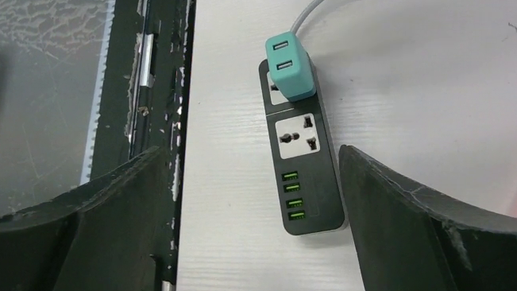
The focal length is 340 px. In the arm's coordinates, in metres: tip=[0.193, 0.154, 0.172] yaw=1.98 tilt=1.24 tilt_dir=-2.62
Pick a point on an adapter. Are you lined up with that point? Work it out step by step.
Adapter: at (302, 148)
Going straight down, the gripper lands at: (309, 188)
Gap right in the picture ≈ -0.005 m
Gap up in the picture ≈ 0.034 m
Picture right, in the arm's axes = (cos(yaw), sin(yaw)) = (cos(1.98), sin(1.98)) = (-0.398, 0.917)
Picture up, in the arm's axes = (-sin(yaw), cos(yaw)) = (-0.917, -0.398)
Move = gap right × picture right + gap up × picture up = -0.005 × (-0.398, 0.917) + 0.034 × (-0.917, -0.398) = (-0.029, -0.018) m
New position = tip + move = (0.193, 0.154) + (-0.029, -0.018) = (0.164, 0.136) m
Distance to move = √((-0.029)² + (-0.018)²) = 0.034 m
Lined up (within 0.02 m)? 0.034 ≥ 0.02, so no
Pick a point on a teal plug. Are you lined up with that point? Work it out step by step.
Teal plug: at (290, 66)
Going straight down, the gripper lands at: (309, 188)
Gap right in the picture ≈ -0.001 m
Gap up in the picture ≈ 0.085 m
Picture right, in the arm's axes = (cos(yaw), sin(yaw)) = (cos(1.98), sin(1.98)) = (-0.398, 0.917)
Picture up, in the arm's axes = (-sin(yaw), cos(yaw)) = (-0.917, -0.398)
Move = gap right × picture right + gap up × picture up = -0.001 × (-0.398, 0.917) + 0.085 × (-0.917, -0.398) = (-0.078, -0.035) m
New position = tip + move = (0.193, 0.154) + (-0.078, -0.035) = (0.115, 0.119) m
Distance to move = √((-0.078)² + (-0.035)²) = 0.085 m
Lined up (within 0.02 m)? 0.085 ≥ 0.02, so no
